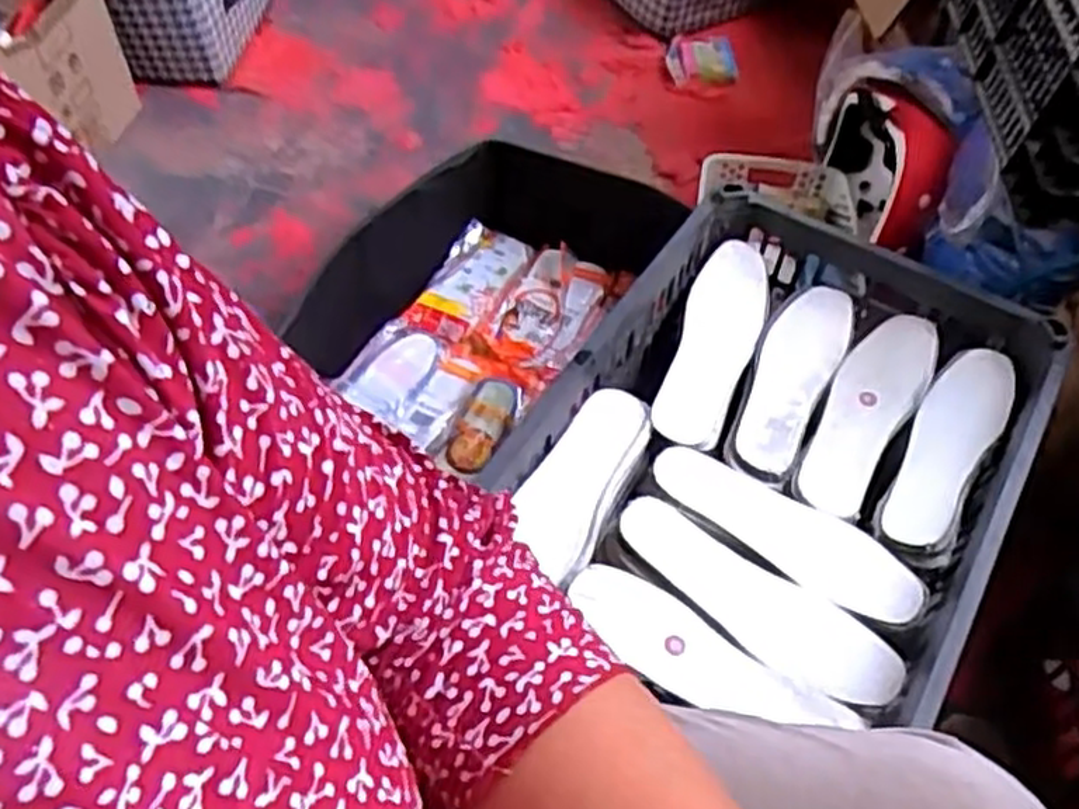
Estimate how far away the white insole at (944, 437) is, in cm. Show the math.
Edge pixels: (995, 350), (898, 544)
True size ≈ 18.1 cm
Apparent size = √((995 - 898)² + (544 - 350)²) = 217 px
Focal length ≈ 930 px
Depth = focal length · true size / apparent size = 930 · 18.1 / 217 = 77.6 cm
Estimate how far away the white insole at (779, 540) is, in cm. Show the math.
Edge pixels: (653, 464), (924, 607)
True size ≈ 24.0 cm
Apparent size = √((924 - 653)² + (607 - 464)²) = 306 px
Depth = focal length · true size / apparent size = 930 · 24.0 / 306 = 72.9 cm
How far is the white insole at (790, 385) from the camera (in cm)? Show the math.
Edge pixels: (830, 287), (743, 471)
True size ≈ 17.9 cm
Apparent size = √((830 - 743)² + (471 - 287)²) = 204 px
Depth = focal length · true size / apparent size = 930 · 17.9 / 204 = 81.6 cm
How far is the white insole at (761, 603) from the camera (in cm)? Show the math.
Edge pixels: (619, 524), (897, 695)
True size ≈ 24.2 cm
Apparent size = √((897 - 619)² + (695 - 524)²) = 326 px
Depth = focal length · true size / apparent size = 930 · 24.2 / 326 = 69.0 cm
